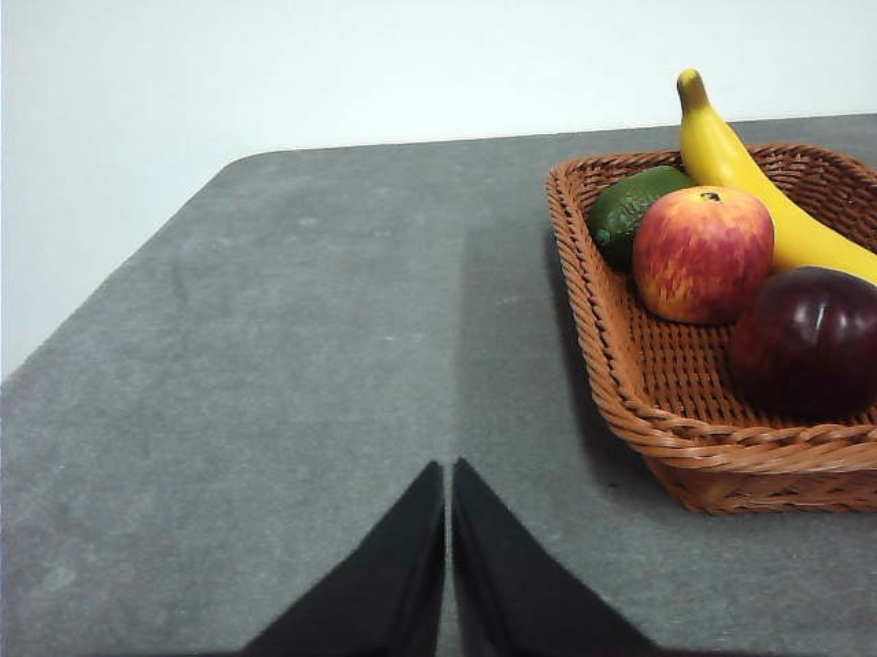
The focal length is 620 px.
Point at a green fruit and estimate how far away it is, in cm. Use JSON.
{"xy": [635, 205], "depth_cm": 36.8}
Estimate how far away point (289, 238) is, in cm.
50.4
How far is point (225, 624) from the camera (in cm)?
22.5
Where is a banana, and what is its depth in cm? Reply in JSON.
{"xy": [748, 178], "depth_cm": 36.7}
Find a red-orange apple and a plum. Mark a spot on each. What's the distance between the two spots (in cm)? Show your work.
Red-orange apple: at (700, 252), depth ≈ 30.8 cm
Plum: at (809, 341), depth ≈ 24.3 cm
Gap in the image plane ≈ 4.5 cm
Depth gap = 30.8 - 24.3 = 6.5 cm
Distance = sqrt(gap in the image plane^2 + depth gap^2) = sqrt(4.5^2 + 6.5^2) = 7.9 cm
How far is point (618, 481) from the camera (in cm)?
26.7
